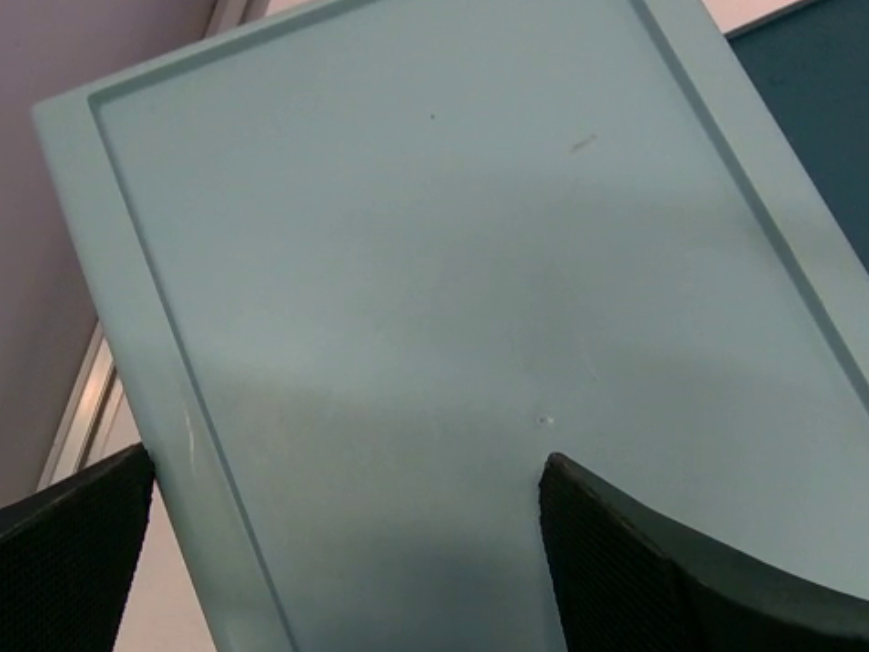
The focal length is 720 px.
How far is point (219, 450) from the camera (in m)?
0.147
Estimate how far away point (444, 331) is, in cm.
15.5
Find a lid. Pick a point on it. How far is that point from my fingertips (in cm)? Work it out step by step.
Where the fingertips would meet: at (341, 464), depth ~ 14.9 cm
Lid: at (482, 285), depth ~ 15.7 cm
Ahead = object depth - fingertip depth = 15.7 - 14.9 = 0.8 cm
Right of the fingertips ~ 3.1 cm
Down from the fingertips ~ -3.8 cm
Total distance = sqrt(ahead**2 + right**2 + down**2) = sqrt(0.8**2 + 3.1**2 + (-3.8)**2) = 5.0 cm
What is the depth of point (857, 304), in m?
0.154
